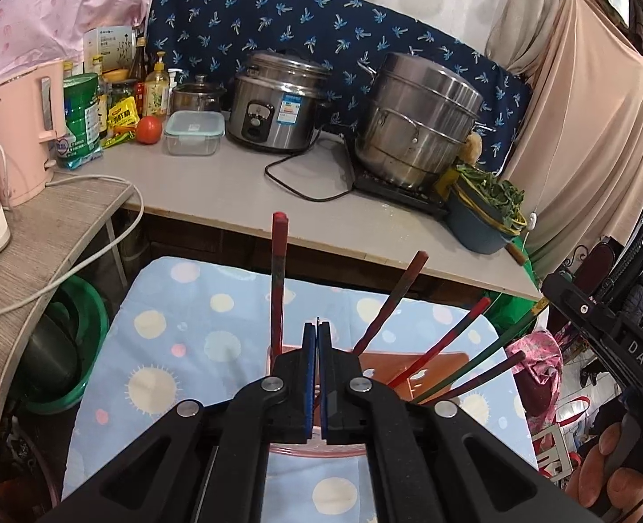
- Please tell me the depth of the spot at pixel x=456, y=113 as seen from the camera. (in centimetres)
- 49.8 centimetres.
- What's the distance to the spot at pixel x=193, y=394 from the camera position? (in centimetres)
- 26.3 centimetres.
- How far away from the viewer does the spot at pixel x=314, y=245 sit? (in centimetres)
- 47.2 centimetres.
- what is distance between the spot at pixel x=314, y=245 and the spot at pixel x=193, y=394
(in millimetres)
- 307 millimetres.
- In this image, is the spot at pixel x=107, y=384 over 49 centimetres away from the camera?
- No.
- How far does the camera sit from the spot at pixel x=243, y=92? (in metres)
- 0.561 metres.
